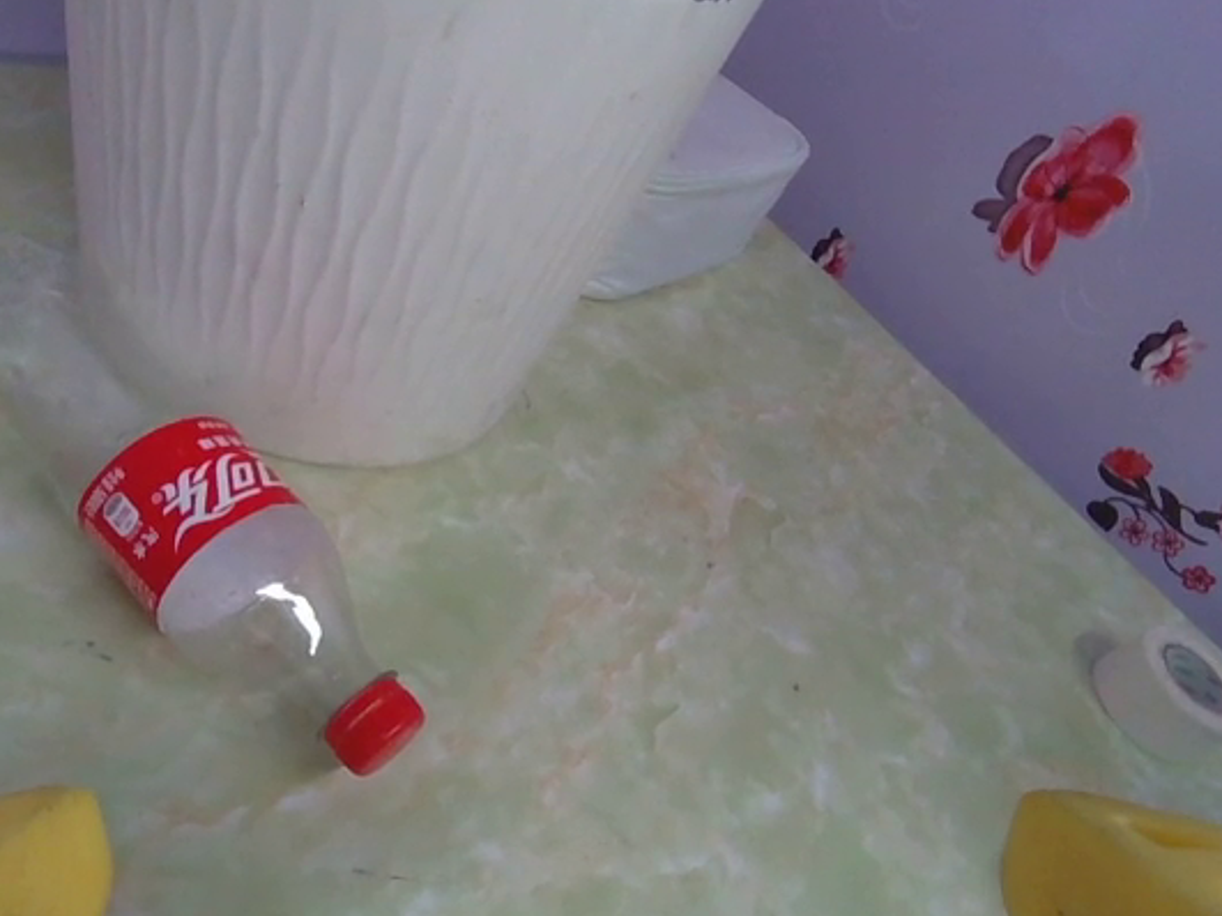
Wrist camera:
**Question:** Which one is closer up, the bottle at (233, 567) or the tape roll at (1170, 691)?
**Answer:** the bottle

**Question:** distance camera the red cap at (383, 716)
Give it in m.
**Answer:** roughly 0.280 metres

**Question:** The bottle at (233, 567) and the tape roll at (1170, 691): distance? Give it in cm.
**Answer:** roughly 47.3 centimetres

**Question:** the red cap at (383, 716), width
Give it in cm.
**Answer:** roughly 2.8 centimetres

